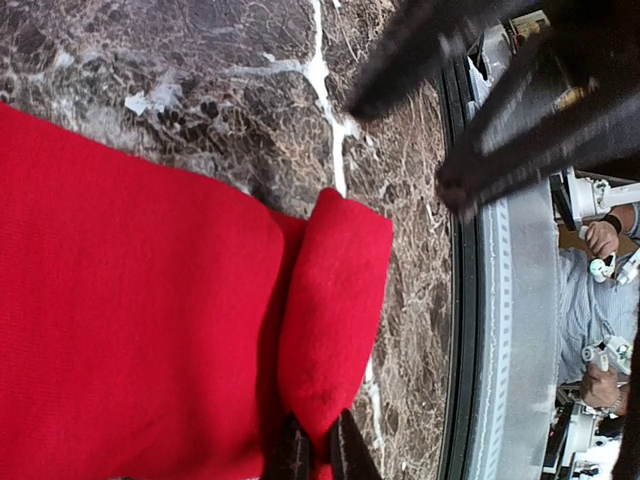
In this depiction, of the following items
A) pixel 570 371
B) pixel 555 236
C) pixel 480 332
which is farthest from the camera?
pixel 570 371

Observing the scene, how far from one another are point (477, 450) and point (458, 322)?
0.114 metres

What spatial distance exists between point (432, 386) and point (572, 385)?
878 millimetres

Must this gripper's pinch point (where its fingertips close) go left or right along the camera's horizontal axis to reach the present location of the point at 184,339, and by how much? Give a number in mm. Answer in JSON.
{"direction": "left", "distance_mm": 31}

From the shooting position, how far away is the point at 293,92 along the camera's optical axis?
0.118 m

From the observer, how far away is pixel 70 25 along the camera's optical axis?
6.4 centimetres

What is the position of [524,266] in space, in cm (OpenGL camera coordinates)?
(22.2, -2.6, -31.1)

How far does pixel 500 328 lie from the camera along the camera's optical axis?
9.39 inches

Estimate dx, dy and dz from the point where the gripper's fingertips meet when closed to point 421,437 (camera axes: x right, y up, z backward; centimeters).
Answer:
(5.5, -5.1, -6.4)

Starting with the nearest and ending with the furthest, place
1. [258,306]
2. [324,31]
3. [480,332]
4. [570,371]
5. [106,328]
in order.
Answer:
[106,328]
[258,306]
[324,31]
[480,332]
[570,371]

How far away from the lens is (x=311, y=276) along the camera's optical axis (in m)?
0.088

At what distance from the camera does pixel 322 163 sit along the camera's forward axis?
0.407 feet

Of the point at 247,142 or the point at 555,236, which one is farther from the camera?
the point at 555,236

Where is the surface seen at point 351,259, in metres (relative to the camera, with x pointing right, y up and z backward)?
(0.011, -0.005, -0.093)

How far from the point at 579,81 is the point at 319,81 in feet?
0.314

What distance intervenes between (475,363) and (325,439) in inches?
6.98

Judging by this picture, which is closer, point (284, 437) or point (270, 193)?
point (284, 437)

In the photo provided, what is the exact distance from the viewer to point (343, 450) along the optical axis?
65 millimetres

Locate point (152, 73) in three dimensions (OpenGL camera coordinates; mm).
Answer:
(-45, 47, -82)

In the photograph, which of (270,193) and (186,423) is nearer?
(186,423)

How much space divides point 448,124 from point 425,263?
0.109 metres

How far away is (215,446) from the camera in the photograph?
2.92 inches

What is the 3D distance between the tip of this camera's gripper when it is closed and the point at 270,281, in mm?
43

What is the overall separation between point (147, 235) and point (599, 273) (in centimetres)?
95.2

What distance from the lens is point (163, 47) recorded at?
8.4cm

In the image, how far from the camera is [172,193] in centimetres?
7.5

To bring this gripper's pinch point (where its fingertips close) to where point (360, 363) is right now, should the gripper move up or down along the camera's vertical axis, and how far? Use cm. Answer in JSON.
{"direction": "up", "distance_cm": 1.8}
